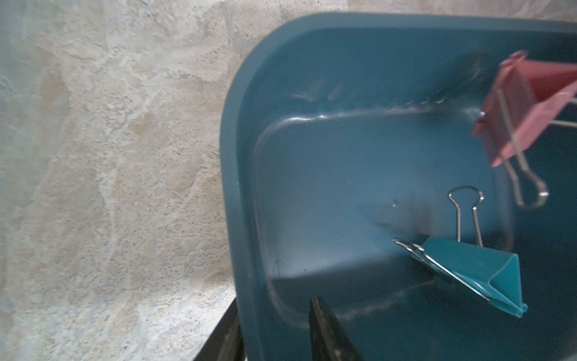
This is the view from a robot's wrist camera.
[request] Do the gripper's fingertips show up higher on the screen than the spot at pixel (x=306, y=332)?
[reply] Yes.
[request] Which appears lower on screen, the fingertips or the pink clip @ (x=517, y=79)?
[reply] In the picture, the fingertips appear lower than the pink clip @ (x=517, y=79).
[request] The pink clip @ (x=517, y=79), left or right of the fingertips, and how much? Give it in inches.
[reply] Around 4.8 inches right.
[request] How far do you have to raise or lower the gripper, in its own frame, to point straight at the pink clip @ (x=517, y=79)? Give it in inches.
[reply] The gripper should go 3.4 inches up.
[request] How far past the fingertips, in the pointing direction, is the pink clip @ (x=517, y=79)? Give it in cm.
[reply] Around 5.5 centimeters forward.
